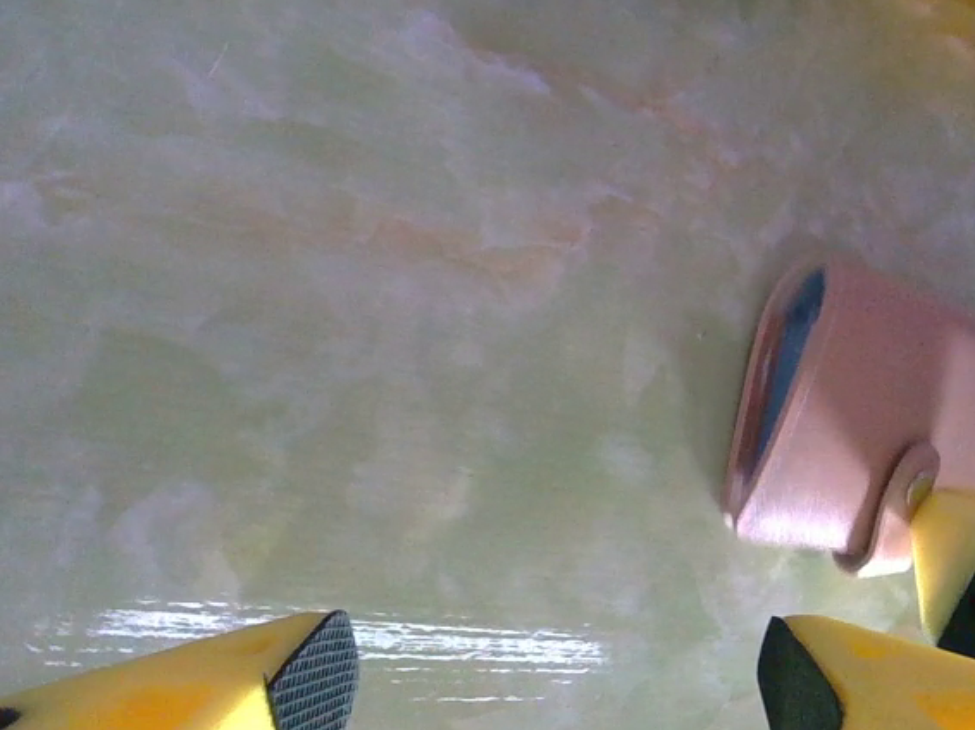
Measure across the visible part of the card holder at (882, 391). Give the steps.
True size ≈ 7.5 cm
Edge pixels: (832, 551), (936, 300)
Apparent size = √((936 - 832)² + (551 - 300)²) = 272 px
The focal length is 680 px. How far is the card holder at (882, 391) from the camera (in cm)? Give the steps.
Distance from the camera = focal length · true size / apparent size = 680 · 7.5 / 272 = 18.8 cm
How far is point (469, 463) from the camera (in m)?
0.160
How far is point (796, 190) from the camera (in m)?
0.191
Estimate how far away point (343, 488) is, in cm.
14.9
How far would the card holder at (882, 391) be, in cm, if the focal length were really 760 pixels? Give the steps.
Distance from the camera = focal length · true size / apparent size = 760 · 7.5 / 272 = 21.0 cm
